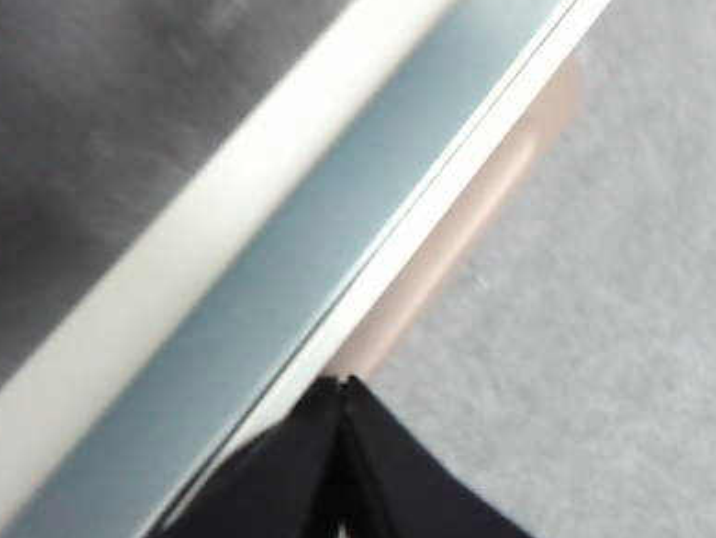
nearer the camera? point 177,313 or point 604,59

Point 177,313

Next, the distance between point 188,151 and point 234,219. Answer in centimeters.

About 12.5 centimeters

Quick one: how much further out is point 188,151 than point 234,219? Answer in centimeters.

About 11.8 centimeters

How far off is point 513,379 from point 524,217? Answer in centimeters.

About 5.1 centimeters

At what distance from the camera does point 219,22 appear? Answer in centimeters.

About 25.7 centimeters

